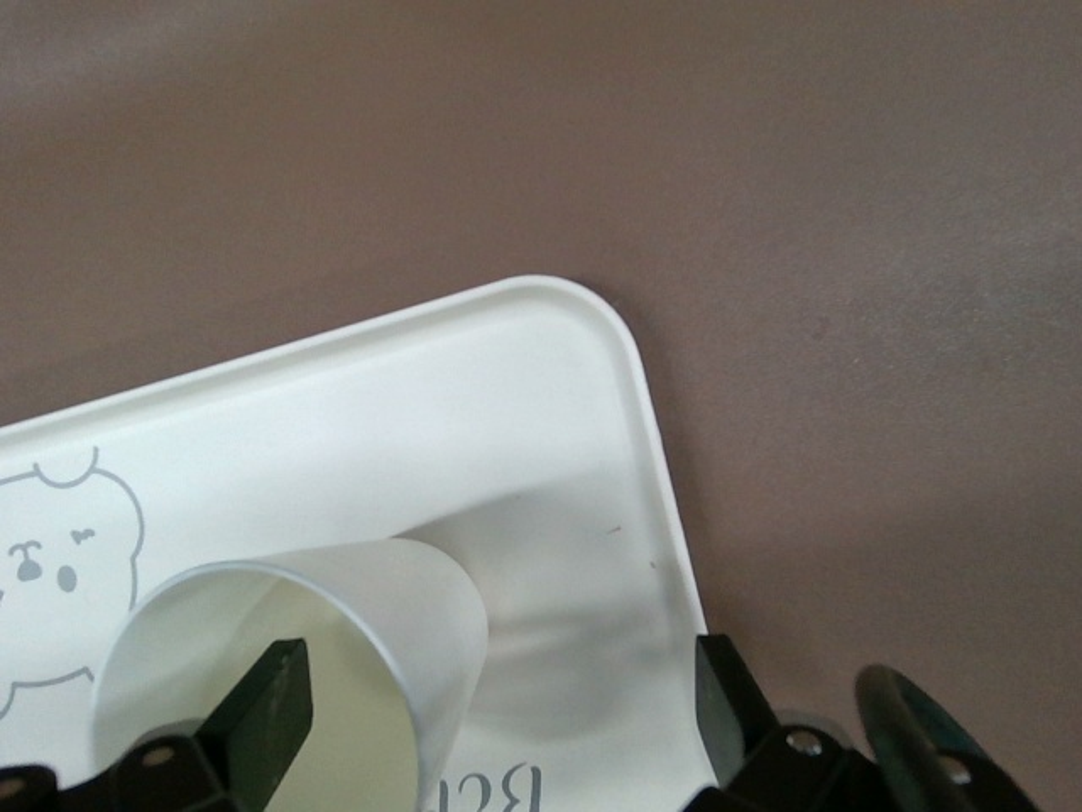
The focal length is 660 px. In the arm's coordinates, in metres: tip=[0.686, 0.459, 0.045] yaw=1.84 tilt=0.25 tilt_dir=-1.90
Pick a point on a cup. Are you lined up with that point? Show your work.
Cup: pixel (389, 616)
Spot straight below the gripper: (537, 602)
Gap right in the picture: about -0.018 m
Gap up in the picture: about 0.014 m (as if seen from straight overhead; perspective puts the point's pixel below the landing spot)
Picture right, in the arm's axes = (cos(yaw), sin(yaw)) = (cos(1.84), sin(1.84)) = (-0.266, 0.964)
Picture up, in the arm's axes = (-sin(yaw), cos(yaw)) = (-0.964, -0.266)
Move = gap right * picture right + gap up * picture up = -0.018 * (-0.266, 0.964) + 0.014 * (-0.964, -0.266) = (-0.009, -0.021) m
Goal = tip + move = (0.686, 0.459) + (-0.009, -0.021) = (0.677, 0.438) m
Length of the move = sqrt((-0.009)^2 + (-0.021)^2) = 0.023 m
Lined up (within 0.02 m)? 0.023 >= 0.02, so no
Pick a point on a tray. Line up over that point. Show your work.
Tray: pixel (479, 423)
Spot straight below the gripper: (537, 602)
Gap right in the picture: about -0.018 m
Gap up in the picture: about 0.056 m
Picture right, in the arm's axes = (cos(yaw), sin(yaw)) = (cos(1.84), sin(1.84)) = (-0.266, 0.964)
Picture up, in the arm's axes = (-sin(yaw), cos(yaw)) = (-0.964, -0.266)
Move = gap right * picture right + gap up * picture up = -0.018 * (-0.266, 0.964) + 0.056 * (-0.964, -0.266) = (-0.049, -0.032) m
Goal = tip + move = (0.686, 0.459) + (-0.049, -0.032) = (0.637, 0.427) m
Length of the move = sqrt((-0.049)^2 + (-0.032)^2) = 0.059 m
Lined up before the move (within 0.02 m)? 0.059 >= 0.02, so no
